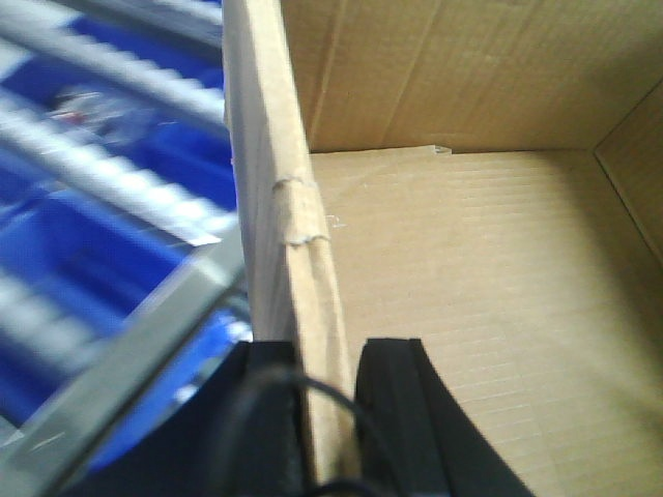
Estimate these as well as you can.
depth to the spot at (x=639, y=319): 340 mm.
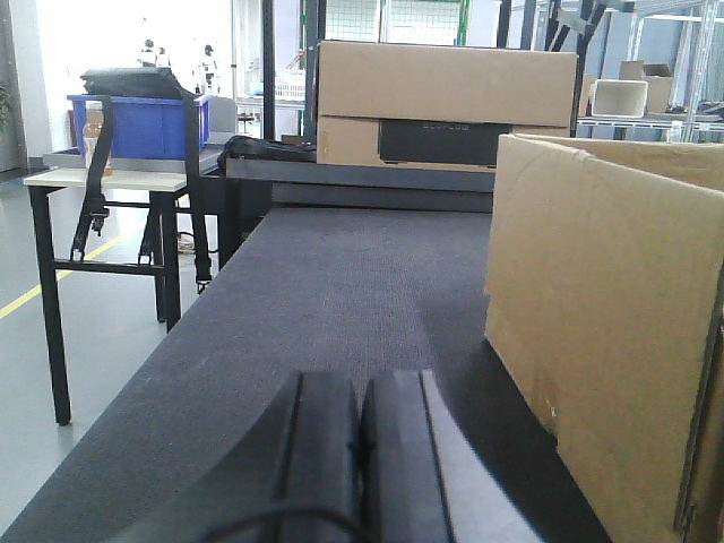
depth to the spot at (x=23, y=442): 1700 mm.
